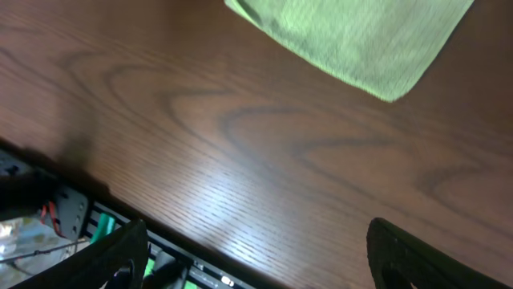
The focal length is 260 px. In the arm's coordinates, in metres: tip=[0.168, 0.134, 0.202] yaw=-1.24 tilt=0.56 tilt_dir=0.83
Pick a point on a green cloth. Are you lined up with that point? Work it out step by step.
Green cloth: pixel (371, 40)
Going straight down, the gripper lands at: (308, 183)
Gap right in the image ≈ 0.070 m
Gap up in the image ≈ 0.160 m
Image right, in the arm's axes = (cos(yaw), sin(yaw)) = (cos(-1.24), sin(-1.24)) = (0.325, -0.946)
Image up, in the arm's axes = (-sin(yaw), cos(yaw)) = (0.946, 0.325)
Move = gap right × image right + gap up × image up = 0.070 × (0.325, -0.946) + 0.160 × (0.946, 0.325) = (0.174, -0.014) m
Target = tip + move = (0.168, 0.134) + (0.174, -0.014) = (0.342, 0.120) m
Distance to move = √(0.174² + (-0.014)²) = 0.175 m
Lined up (within 0.02 m)? 0.175 ≥ 0.02, so no
